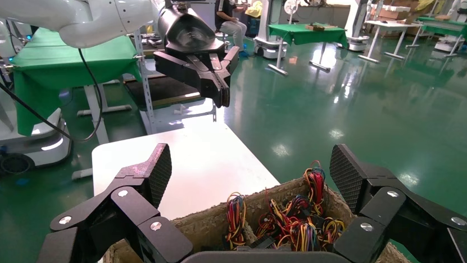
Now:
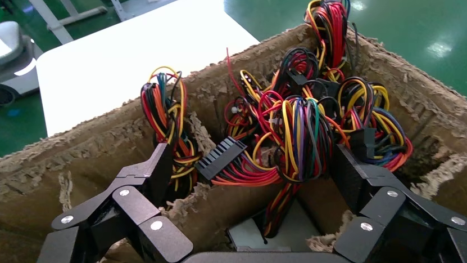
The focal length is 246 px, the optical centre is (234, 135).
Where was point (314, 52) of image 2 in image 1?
[307, 193]
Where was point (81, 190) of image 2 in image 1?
hidden
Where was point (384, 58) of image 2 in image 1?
[341, 203]
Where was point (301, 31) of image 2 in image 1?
[301, 181]
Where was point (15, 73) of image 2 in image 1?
[42, 148]
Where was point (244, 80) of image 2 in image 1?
[273, 205]
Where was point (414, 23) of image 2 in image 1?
[378, 161]
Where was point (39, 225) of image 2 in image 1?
out of view
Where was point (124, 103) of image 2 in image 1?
[211, 207]
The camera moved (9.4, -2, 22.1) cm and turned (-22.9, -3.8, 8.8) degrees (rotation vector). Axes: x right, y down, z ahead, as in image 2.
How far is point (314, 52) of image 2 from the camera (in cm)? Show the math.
Same point in image 1: (307, 193)
Lens distortion: small
Corrected for the turn = (307, 193) rotated by (22.9, 3.8, -8.8) degrees = (325, 80)
Shift in y = 80 − 52 = 28 px
Pixels from centre = 80 − 135 = -55 px
Depth = (focal length × move down − pixels from centre × move ahead) ÷ shift = (246 × (-2) − (-55) × 22.1) ÷ 28 = (-492 − (-1215.5)) ÷ 28 = 723.5 ÷ 28 = 25.8 cm
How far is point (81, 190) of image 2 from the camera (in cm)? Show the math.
Same point in image 1: hidden, so can't triangulate
Depth ≈ 21.5 cm
